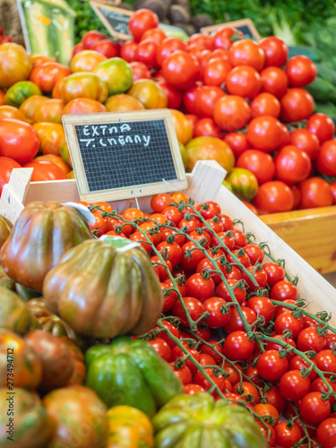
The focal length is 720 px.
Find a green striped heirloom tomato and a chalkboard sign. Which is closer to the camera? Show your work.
Green striped heirloom tomato: pixel (105, 289), depth ≈ 52.0 cm
Chalkboard sign: pixel (124, 154), depth ≈ 79.7 cm
Depths: 52.0 < 79.7
Answer: green striped heirloom tomato
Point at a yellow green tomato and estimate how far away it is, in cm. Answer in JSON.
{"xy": [209, 152], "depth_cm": 94.1}
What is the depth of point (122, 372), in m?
0.508
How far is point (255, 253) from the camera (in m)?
0.737
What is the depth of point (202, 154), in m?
0.935
